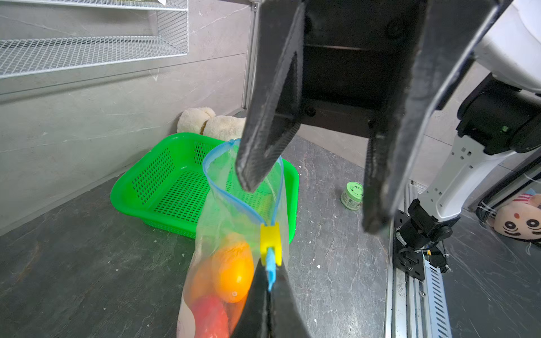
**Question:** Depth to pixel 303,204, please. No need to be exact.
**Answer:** It's 558 millimetres away.

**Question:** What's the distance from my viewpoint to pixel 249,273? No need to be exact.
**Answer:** Close to 235 millimetres.

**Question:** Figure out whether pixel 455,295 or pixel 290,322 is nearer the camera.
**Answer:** Pixel 290,322 is the nearer one.

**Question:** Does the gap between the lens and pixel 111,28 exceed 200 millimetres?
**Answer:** Yes.

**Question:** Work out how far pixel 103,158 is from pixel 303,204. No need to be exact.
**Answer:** ~556 millimetres

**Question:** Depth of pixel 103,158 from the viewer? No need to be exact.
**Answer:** I'd say 496 millimetres.

